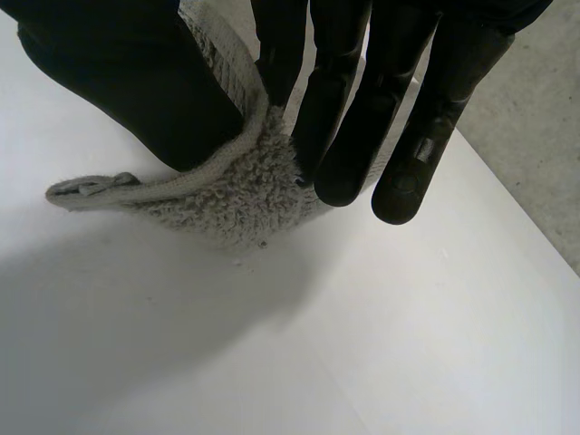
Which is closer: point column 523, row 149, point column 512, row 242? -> point column 512, row 242
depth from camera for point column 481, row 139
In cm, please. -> 58 centimetres
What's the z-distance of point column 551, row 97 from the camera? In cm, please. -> 51 centimetres
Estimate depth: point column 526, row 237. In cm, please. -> 50 centimetres
